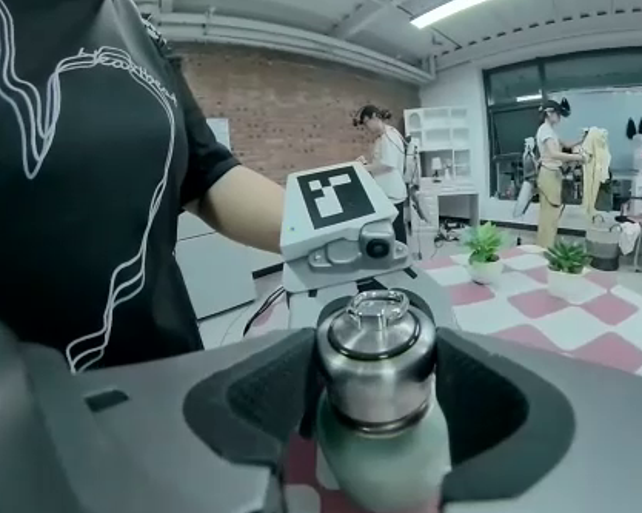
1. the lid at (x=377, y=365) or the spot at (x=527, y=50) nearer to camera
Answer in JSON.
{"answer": "lid at (x=377, y=365)"}
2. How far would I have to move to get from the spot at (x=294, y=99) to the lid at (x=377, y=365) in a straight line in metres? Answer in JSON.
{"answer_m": 2.87}
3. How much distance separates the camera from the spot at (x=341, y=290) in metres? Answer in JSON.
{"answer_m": 0.17}
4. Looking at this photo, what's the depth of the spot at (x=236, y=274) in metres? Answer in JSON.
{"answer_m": 1.94}
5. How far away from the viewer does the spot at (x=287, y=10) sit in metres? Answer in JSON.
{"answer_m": 1.67}
